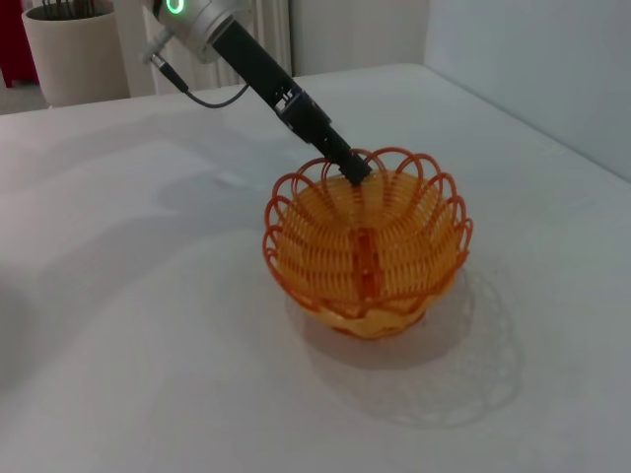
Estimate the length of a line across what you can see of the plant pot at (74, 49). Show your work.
Real size: about 25.3 cm
Edge pixels: (33, 58), (120, 42)
Size in pixels = sqrt((120 - 33)^2 + (58 - 42)^2) = 88 px
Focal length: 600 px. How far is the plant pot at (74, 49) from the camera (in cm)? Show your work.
Depth = focal length * real size / size in pixels = 600 * 25.3 / 88 = 172.5 cm
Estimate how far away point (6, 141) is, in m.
0.619
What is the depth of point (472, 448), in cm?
29.1
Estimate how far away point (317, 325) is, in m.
0.369
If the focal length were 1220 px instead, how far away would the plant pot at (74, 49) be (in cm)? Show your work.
Depth = focal length * real size / size in pixels = 1220 * 25.3 / 88 = 350.8 cm
